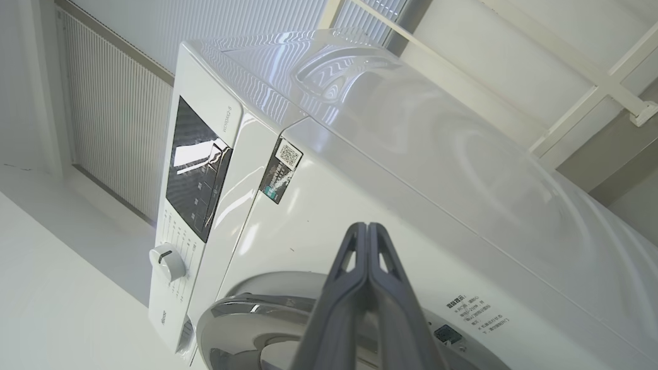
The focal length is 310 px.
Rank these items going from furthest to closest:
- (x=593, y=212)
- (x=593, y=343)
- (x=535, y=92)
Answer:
(x=535, y=92), (x=593, y=212), (x=593, y=343)

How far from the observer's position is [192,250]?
0.428 metres

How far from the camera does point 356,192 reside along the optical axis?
10.40 inches

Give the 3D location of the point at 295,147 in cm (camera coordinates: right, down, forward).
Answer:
(-2.8, -3.2, 27.3)

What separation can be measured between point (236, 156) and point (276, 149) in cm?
5.1

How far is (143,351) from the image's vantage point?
1.498 metres

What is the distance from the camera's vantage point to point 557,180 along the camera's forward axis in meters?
0.506

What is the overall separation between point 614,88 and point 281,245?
994 millimetres

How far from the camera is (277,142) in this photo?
11.02 inches

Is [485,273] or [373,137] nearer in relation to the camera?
[485,273]

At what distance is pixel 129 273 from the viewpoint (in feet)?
5.875

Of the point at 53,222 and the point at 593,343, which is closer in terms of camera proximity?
the point at 593,343

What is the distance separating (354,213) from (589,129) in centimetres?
103.1

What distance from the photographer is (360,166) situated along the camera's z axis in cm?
28.7

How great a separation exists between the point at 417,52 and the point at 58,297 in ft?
6.168

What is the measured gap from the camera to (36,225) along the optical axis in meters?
1.751

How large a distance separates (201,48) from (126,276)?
1858mm

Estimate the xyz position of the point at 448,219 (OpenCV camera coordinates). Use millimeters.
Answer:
(114, 33, 290)

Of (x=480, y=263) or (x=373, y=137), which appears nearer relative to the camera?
(x=480, y=263)

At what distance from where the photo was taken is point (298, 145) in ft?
0.896

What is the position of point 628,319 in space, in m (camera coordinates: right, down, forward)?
(0.323, 0.146, 0.304)

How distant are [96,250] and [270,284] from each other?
1908 mm

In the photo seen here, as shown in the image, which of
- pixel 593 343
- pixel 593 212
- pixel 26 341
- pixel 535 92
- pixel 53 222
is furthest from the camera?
pixel 53 222
